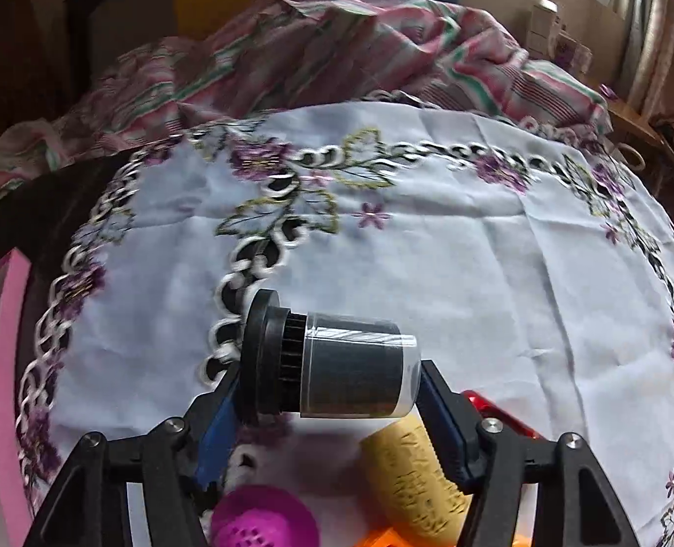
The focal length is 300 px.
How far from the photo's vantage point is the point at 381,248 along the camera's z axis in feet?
0.685

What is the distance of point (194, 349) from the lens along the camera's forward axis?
0.167m

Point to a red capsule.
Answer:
(500,412)

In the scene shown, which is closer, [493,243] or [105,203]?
[493,243]

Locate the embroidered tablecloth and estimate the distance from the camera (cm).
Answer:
(486, 260), 20.3 cm

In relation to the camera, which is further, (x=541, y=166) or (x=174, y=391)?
(x=541, y=166)

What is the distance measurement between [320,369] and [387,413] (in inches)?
1.32

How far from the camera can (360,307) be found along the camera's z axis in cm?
18.4

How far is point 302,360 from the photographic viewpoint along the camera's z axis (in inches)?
3.91

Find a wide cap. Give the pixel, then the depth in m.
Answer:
(262, 366), 0.093 m

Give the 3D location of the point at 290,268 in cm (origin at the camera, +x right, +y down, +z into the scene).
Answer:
(-3.1, -0.3, 20.0)

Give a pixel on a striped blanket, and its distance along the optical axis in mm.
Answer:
[338, 48], 353 mm

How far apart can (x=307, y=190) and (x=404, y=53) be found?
0.270m

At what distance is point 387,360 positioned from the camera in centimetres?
10.3

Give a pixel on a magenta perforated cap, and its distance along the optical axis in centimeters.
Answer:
(259, 534), 8.2 centimeters

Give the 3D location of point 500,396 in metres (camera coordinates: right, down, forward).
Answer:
(0.097, 0.072, 0.149)

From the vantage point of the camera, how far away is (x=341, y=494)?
0.406 feet

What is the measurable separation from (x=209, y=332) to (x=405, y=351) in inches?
4.90

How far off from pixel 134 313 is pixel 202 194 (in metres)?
0.119

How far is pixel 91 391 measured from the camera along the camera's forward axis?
143mm

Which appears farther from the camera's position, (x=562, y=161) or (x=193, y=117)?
(x=193, y=117)

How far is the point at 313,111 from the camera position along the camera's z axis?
307 mm
